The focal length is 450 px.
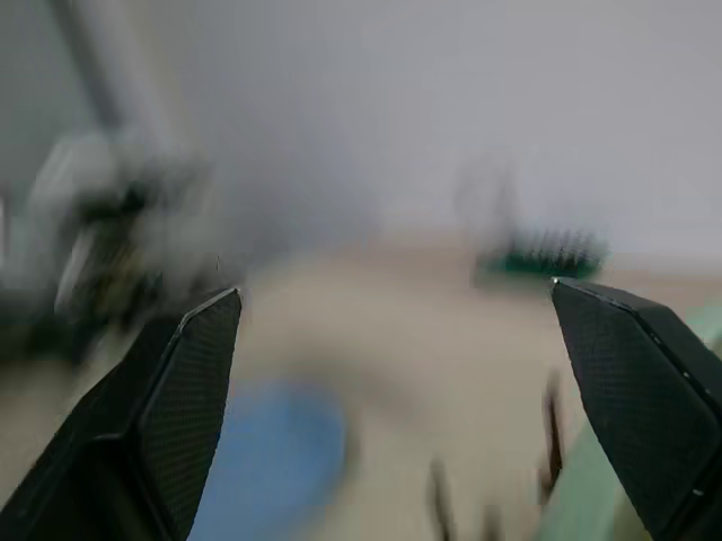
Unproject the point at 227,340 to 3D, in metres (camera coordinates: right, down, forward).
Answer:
(-0.026, 0.015, 0.091)

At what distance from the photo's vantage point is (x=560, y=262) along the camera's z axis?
564 mm

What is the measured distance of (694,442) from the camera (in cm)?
6.1

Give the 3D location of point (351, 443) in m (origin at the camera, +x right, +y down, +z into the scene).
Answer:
(-0.002, 0.141, 0.357)

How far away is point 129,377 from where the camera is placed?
6.3cm

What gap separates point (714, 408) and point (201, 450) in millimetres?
76

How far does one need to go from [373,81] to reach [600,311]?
838 mm

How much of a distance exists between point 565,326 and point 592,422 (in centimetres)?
2.1

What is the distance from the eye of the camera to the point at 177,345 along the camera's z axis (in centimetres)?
6.8

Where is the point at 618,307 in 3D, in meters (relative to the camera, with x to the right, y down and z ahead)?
(0.047, 0.007, 0.078)

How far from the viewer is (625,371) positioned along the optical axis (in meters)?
0.076

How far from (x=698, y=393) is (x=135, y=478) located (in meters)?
0.076

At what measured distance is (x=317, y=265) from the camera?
775mm

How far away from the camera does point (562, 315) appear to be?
100mm

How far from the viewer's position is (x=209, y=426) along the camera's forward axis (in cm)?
7.9

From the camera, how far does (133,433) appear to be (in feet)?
0.185

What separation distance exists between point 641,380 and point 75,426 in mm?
84
